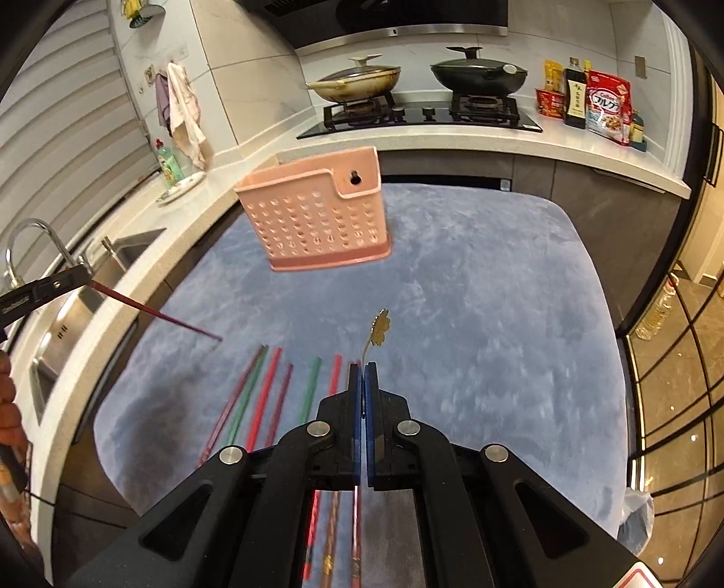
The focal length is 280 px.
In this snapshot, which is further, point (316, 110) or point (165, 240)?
point (316, 110)

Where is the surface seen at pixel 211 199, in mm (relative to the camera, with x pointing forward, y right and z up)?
(590, -381, 261)

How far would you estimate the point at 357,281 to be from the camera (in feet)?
1.237

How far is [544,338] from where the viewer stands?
0.869ft

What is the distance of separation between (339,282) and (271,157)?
23.37 inches

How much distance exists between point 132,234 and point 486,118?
3.847ft

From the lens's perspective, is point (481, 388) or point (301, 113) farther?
point (301, 113)

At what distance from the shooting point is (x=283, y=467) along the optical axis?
6.2 cm

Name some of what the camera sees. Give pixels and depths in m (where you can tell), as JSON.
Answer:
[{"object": "dark red chopstick", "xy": [154, 312]}, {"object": "blue cloth", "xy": [475, 294], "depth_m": 0.324}, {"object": "pink perforated utensil holder", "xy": [316, 217], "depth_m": 0.343}, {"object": "glass door", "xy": [669, 362]}, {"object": "gold flower-headed spoon", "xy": [379, 330]}]

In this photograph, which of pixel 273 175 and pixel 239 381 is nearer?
pixel 239 381

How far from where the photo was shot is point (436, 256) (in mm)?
378

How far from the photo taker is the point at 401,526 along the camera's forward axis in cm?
17.9

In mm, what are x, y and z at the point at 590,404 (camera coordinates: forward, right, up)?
(202, 230, -102)

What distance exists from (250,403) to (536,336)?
0.328 metres

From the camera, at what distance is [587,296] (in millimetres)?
281

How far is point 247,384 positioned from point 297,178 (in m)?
0.247

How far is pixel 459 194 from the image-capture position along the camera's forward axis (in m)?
0.482

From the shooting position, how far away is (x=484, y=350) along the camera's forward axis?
27.3 cm
